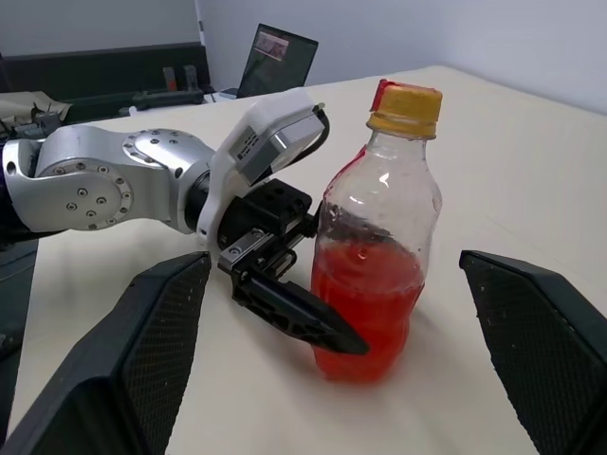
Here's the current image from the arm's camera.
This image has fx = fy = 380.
Operator: How far away from the viewer does the surface at 345,409 sit?
Robot: 21.8cm
Operator: How far away from the viewer does the surface at 77,289 sit?
Robot: 30.6cm
Operator: How far away from the viewer does the red drink near 365,307 sit?
Robot: 18.7cm
Operator: How far away from the viewer does the surface at 386,395 sit?
Robot: 22.4cm
